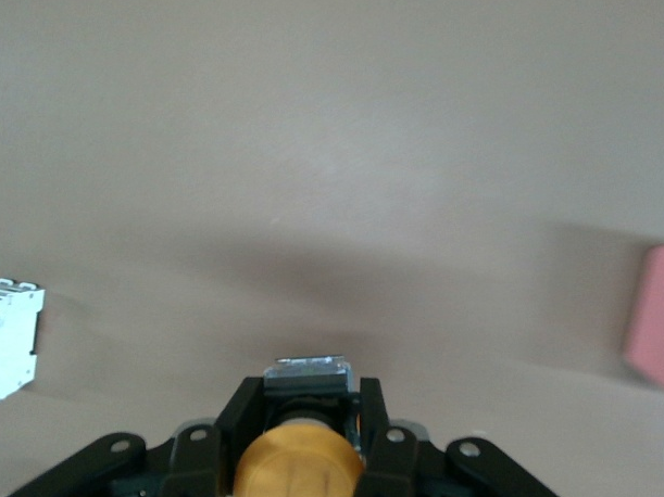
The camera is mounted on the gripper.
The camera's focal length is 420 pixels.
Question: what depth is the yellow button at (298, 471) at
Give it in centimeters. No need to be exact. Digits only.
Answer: 12

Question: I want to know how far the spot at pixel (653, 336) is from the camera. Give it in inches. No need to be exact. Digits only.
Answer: 11

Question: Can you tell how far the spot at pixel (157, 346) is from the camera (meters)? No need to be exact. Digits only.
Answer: 0.33

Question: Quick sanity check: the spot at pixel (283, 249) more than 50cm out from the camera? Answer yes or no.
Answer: No.

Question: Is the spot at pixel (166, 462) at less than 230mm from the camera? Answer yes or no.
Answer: Yes.

